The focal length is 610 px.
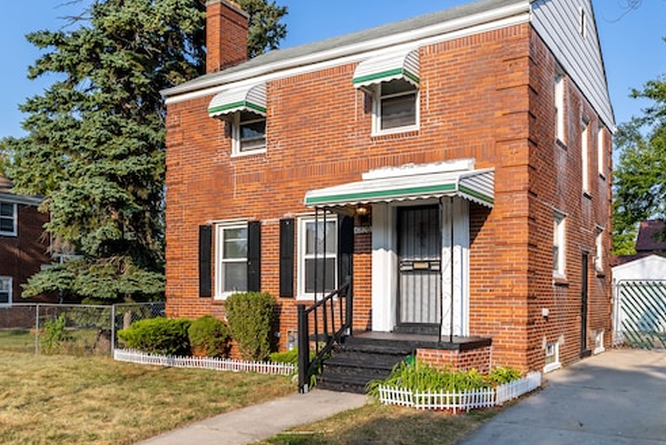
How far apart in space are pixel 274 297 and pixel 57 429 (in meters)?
5.26

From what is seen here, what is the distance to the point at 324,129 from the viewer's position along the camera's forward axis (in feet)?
38.2

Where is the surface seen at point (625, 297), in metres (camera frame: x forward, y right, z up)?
(21.16, 10.48, -2.69)

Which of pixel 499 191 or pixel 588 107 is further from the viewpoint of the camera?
pixel 588 107

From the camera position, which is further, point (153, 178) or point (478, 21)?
point (153, 178)

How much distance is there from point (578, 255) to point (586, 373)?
2.98 metres

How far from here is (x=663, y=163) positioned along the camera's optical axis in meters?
23.1

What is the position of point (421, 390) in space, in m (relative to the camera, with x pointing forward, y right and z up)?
(7.80, 1.15, -2.17)

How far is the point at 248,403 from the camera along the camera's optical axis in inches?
336

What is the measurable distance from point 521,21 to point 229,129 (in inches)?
257

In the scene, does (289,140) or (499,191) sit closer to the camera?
(499,191)

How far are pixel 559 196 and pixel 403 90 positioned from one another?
3551 millimetres

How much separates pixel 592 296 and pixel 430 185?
7.33 meters

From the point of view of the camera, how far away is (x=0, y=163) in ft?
144

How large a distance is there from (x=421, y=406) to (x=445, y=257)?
9.61ft

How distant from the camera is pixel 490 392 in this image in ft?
25.8

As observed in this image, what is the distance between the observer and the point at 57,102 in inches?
720

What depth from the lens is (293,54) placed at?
43.1 feet

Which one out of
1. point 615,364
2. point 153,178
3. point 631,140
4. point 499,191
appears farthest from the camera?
point 631,140

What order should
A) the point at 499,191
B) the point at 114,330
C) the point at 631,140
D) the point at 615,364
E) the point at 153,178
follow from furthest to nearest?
the point at 631,140 → the point at 153,178 → the point at 114,330 → the point at 615,364 → the point at 499,191

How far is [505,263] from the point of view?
30.5ft

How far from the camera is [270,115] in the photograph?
12.5 m

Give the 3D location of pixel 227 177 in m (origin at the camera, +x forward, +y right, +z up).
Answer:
(13.11, -2.25, 0.97)
